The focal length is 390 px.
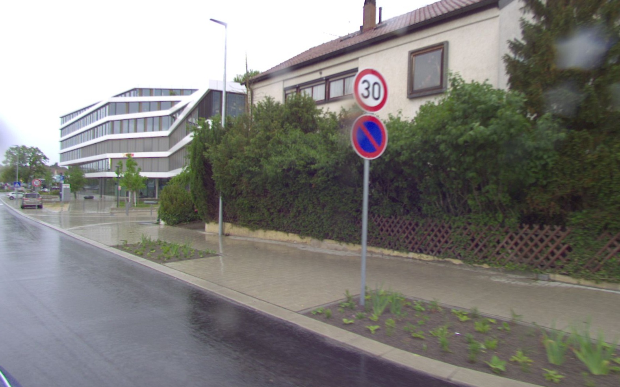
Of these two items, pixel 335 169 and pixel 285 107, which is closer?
pixel 335 169

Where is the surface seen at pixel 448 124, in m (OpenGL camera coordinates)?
(2.47, 1.20, -6.98)

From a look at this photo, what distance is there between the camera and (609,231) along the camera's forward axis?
19.5ft

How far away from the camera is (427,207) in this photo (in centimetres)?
825

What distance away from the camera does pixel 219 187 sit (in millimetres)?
14058

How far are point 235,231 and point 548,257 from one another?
1058 centimetres

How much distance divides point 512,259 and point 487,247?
2.21 feet

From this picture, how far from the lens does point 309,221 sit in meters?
11.2

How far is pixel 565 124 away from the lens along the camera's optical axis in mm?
6829

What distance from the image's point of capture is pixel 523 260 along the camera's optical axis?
692cm

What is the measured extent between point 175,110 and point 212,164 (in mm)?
67061

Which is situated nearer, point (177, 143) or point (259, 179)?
point (259, 179)

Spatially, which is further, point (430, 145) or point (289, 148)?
point (289, 148)

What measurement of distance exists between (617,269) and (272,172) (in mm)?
7575

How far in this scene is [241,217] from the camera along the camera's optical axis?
46.0 ft

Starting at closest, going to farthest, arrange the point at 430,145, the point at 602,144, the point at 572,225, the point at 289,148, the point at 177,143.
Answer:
the point at 602,144 < the point at 572,225 < the point at 430,145 < the point at 289,148 < the point at 177,143

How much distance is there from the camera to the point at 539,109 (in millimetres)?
6626

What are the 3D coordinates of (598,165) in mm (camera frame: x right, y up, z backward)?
(4375, 409, -5864)

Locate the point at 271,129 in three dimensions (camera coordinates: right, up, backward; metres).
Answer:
(-1.21, 1.95, -12.32)

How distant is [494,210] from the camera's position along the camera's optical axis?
24.1ft

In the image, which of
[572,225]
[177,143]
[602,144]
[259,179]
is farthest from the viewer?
[177,143]

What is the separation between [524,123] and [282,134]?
692cm

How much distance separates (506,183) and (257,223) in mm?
8542
